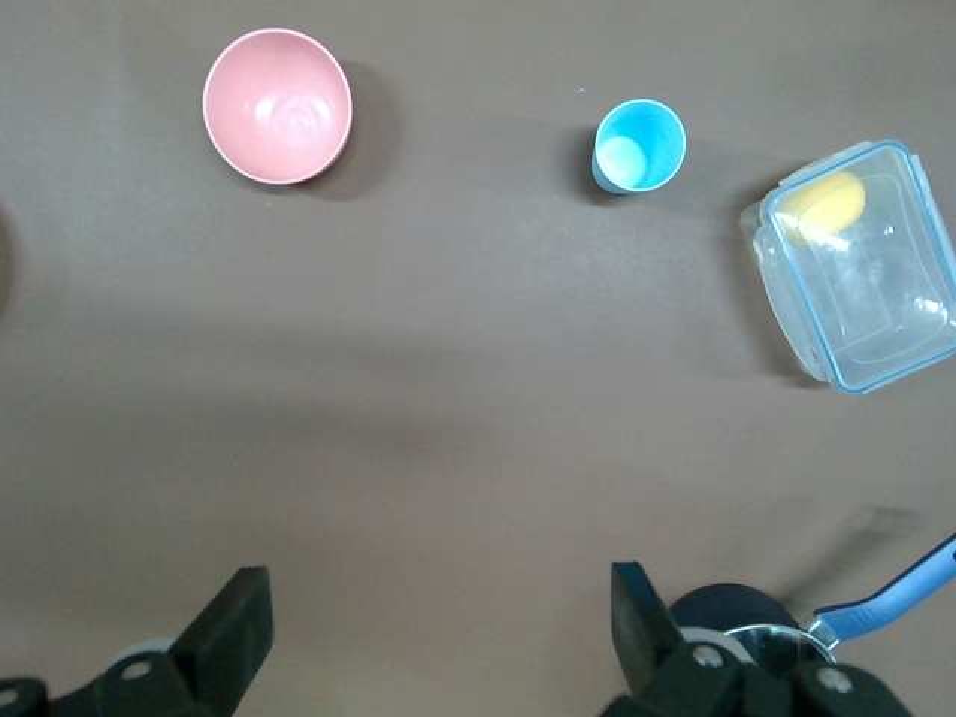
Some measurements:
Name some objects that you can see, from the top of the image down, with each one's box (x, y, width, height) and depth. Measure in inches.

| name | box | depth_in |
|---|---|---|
| pink bowl | [203, 28, 150, 156] | 21.9 |
| blue cup | [592, 99, 94, 95] | 21.9 |
| clear plastic container | [742, 140, 214, 253] | 20.3 |
| yellow lemon | [777, 170, 89, 73] | 20.0 |

